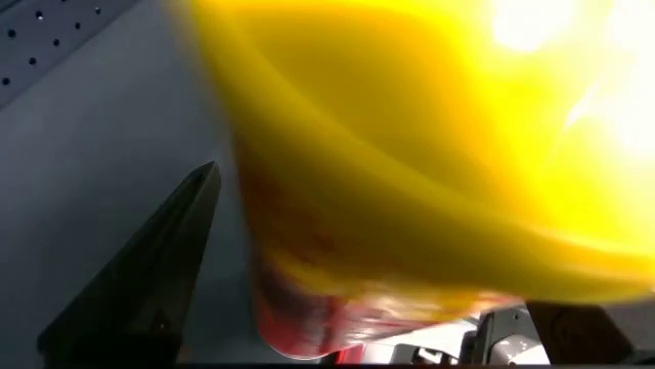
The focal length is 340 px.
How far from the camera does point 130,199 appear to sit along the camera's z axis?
239mm

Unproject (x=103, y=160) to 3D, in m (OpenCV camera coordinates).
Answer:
(-0.166, -0.024, 0.249)

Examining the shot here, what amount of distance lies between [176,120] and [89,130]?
64 millimetres

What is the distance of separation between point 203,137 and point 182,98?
0.046 meters

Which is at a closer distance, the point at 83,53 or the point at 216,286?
the point at 216,286

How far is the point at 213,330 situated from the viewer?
0.205 m

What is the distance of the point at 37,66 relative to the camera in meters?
0.271

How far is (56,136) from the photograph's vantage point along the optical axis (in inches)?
9.96

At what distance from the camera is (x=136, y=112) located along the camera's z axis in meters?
0.274

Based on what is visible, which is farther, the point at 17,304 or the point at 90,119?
the point at 90,119

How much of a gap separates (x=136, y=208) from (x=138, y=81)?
4.88 inches

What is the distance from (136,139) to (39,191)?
0.071 m

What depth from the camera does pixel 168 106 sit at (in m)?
0.281

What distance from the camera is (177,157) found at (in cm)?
25.9

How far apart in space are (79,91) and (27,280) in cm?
15.6

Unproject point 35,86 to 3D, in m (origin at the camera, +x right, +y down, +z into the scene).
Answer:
(-0.238, -0.086, 0.273)

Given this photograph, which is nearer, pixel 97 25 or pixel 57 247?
pixel 57 247

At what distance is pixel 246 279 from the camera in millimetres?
222

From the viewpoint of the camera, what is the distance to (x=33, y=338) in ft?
0.628

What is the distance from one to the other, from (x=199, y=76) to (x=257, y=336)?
0.747 ft

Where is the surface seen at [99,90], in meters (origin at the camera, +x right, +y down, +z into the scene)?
(-0.190, -0.085, 0.280)
